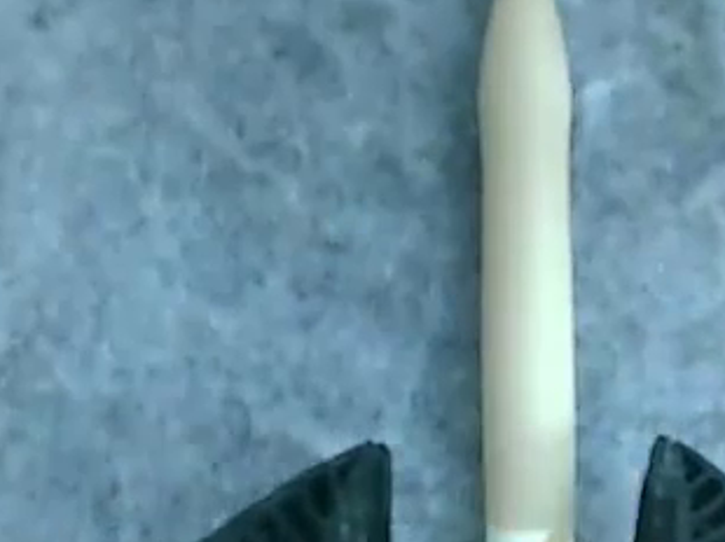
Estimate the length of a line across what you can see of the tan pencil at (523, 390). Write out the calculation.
Actual span ~ 1.1 cm
Edges: (483, 391), (574, 389)
Apparent span = sqrt((574 - 483)**2 + (391 - 389)**2) = 91 px
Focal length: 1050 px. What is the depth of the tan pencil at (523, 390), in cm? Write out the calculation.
Depth = focal length * actual span / apparent span = 1050 * 1.1 / 91 = 12.7 cm
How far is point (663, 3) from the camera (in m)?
0.132
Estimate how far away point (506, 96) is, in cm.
12.5
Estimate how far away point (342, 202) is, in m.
0.132
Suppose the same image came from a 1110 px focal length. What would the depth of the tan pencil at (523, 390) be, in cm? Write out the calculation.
Depth = focal length * actual span / apparent span = 1110 * 1.1 / 91 = 13.4 cm
